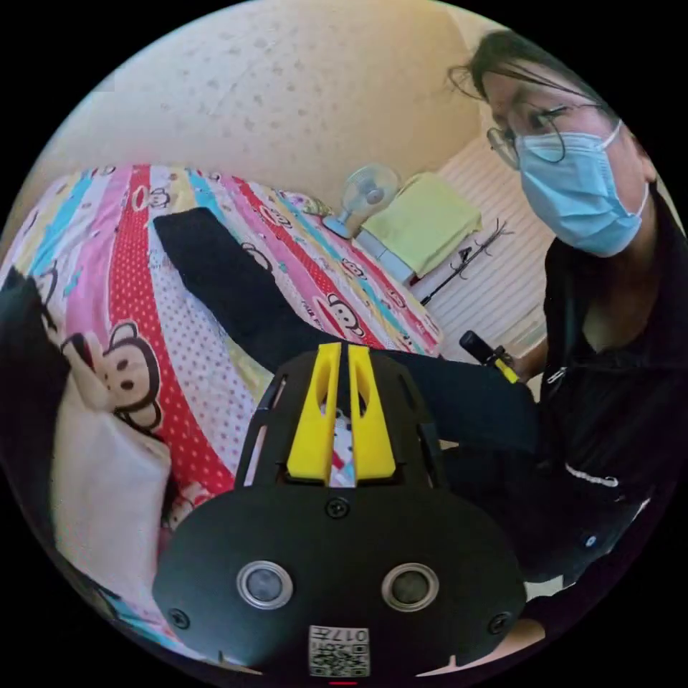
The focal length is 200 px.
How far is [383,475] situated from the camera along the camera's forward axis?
0.200 ft

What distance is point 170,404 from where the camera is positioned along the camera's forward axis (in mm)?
271

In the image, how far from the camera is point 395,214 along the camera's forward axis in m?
2.190

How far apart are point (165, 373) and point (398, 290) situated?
151.3 cm

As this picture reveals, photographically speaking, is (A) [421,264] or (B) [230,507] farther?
(A) [421,264]

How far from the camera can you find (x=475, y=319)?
100.33 inches

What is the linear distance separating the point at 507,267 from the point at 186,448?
3.356 metres

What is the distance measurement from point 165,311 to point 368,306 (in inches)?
33.97

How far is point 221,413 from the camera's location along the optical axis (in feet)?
1.062

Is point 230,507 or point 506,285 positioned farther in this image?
point 506,285

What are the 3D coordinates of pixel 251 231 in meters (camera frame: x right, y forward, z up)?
(-0.417, 0.748, 0.533)

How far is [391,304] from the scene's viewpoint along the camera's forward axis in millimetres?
1267

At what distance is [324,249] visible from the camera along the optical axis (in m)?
1.119

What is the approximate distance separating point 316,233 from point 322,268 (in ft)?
1.477

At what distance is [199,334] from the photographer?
1.215 feet

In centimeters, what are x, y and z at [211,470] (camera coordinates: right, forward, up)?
(-22.5, 25.9, -19.6)

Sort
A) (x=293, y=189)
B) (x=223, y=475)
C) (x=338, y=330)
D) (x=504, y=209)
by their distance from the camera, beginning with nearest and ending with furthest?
(x=223, y=475)
(x=338, y=330)
(x=293, y=189)
(x=504, y=209)

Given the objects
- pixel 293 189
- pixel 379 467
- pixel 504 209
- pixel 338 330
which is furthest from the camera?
pixel 504 209

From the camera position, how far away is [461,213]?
1.898 meters

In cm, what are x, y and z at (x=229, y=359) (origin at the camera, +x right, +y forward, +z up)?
(-24.8, 39.1, -1.5)

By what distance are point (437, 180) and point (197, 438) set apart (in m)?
3.179

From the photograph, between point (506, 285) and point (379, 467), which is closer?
point (379, 467)

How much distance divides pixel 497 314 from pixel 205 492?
3301mm
